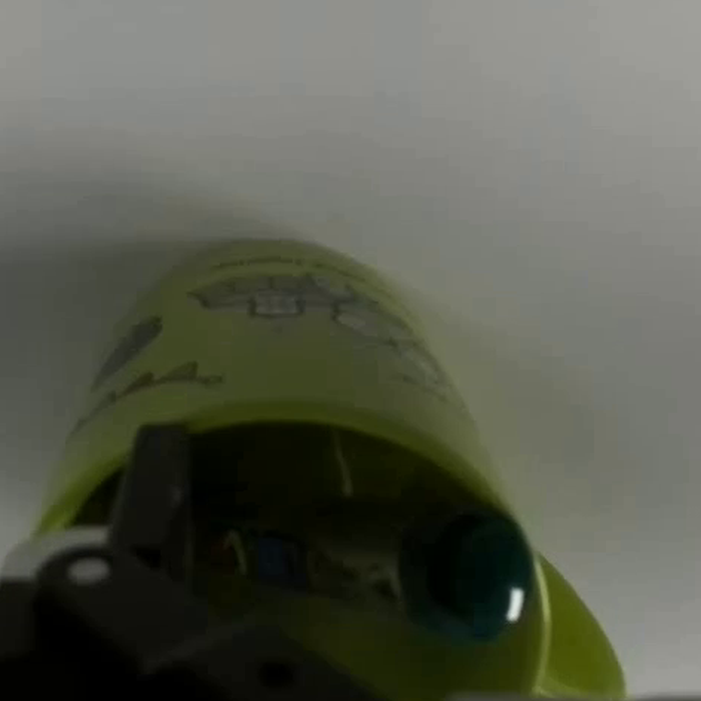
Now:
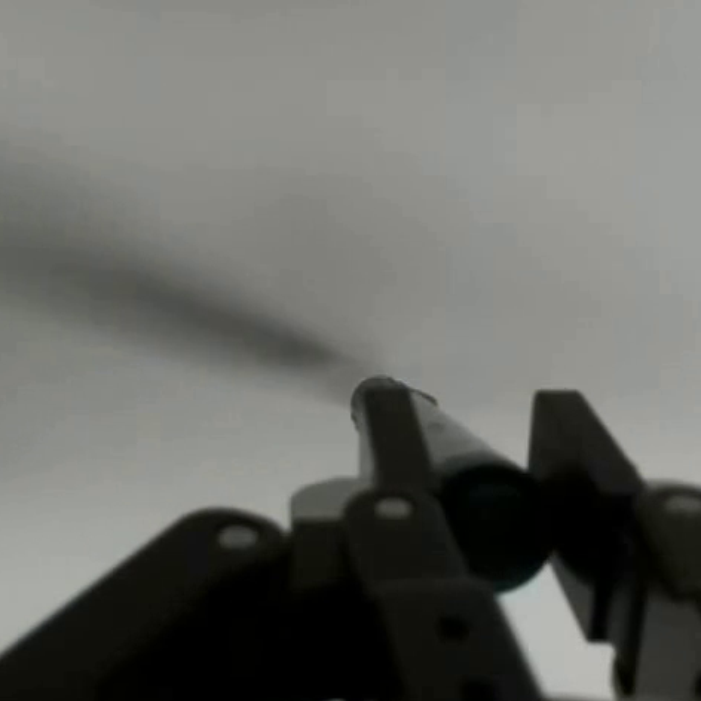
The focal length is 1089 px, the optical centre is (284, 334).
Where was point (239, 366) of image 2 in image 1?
out of view
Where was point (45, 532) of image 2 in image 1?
out of view
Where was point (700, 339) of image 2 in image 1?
out of view
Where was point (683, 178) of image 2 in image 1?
out of view
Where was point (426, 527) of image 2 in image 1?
on the gripper
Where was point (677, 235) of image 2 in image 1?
out of view
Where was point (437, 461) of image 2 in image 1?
on the gripper
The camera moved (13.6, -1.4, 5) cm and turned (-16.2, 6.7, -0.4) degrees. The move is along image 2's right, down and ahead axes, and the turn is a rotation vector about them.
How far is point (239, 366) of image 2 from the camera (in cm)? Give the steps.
Same point in image 1: out of view, so can't triangulate
Depth ≈ 26.7 cm
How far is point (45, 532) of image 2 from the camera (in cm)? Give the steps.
Same point in image 1: out of view, so can't triangulate
Depth ≈ 29.3 cm
